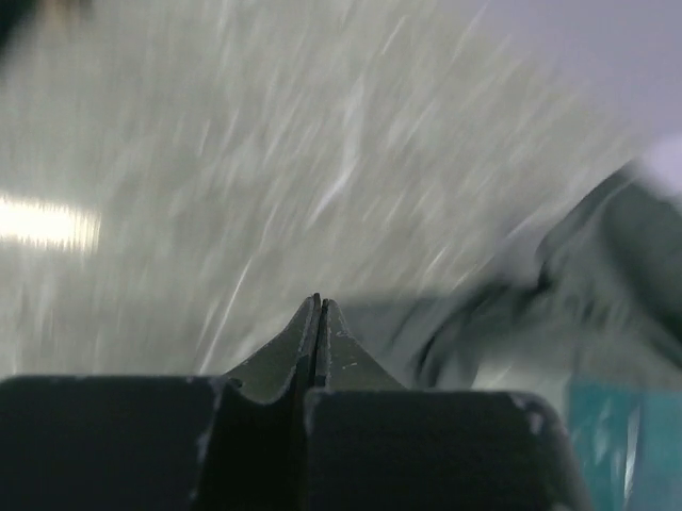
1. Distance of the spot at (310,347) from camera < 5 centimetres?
No.
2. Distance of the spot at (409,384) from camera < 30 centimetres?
No.
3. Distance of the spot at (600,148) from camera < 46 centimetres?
No.
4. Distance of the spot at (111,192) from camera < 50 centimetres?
Yes.
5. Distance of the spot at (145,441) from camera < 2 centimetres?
No.
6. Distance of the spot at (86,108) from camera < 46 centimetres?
Yes.
